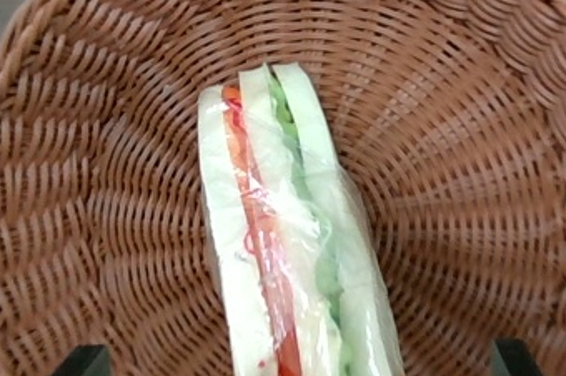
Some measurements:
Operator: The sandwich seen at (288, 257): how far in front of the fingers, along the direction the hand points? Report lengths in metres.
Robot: 0.046 m
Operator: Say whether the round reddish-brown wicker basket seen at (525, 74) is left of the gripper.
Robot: no
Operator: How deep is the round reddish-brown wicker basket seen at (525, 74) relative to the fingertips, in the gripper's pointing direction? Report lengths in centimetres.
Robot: 11.6 cm
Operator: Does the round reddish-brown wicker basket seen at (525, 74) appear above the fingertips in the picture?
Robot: yes
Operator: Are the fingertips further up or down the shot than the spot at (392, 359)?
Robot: up
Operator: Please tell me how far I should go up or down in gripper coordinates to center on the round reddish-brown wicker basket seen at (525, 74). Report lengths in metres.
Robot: 0.051 m up
